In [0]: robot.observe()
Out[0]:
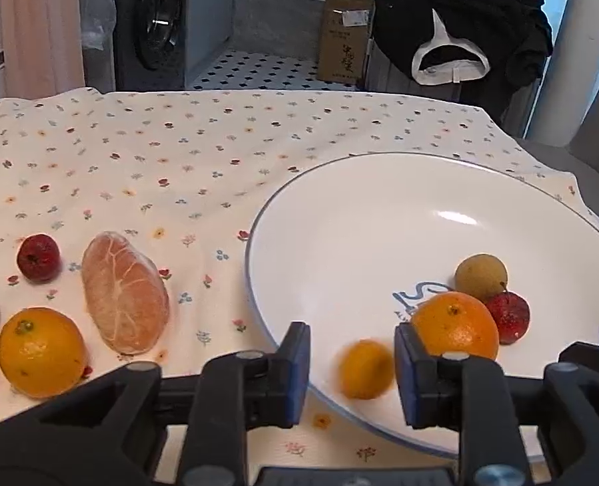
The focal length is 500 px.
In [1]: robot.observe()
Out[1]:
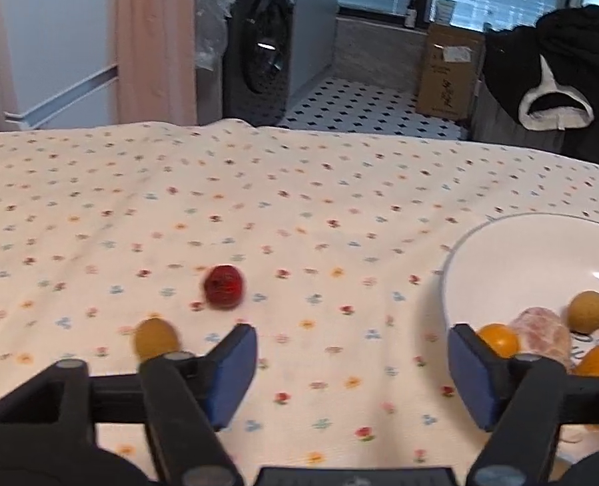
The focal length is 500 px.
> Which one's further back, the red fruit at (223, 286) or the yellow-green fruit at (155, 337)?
the red fruit
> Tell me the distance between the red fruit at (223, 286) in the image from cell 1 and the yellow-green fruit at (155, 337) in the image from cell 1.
approx 5.3 centimeters
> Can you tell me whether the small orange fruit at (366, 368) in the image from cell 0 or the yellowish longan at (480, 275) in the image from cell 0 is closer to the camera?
The closer one is the small orange fruit.
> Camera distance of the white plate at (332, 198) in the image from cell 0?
The white plate at (332, 198) in the image from cell 0 sits about 27.3 centimeters away.
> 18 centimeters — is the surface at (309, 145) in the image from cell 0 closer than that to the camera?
no
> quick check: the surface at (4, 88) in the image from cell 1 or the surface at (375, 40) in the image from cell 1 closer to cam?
Pretty sure it's the surface at (4, 88) in the image from cell 1.
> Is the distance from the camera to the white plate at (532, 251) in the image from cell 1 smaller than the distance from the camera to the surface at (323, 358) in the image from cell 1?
no
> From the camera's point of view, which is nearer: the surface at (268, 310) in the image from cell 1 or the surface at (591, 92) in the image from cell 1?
The closer one is the surface at (268, 310) in the image from cell 1.
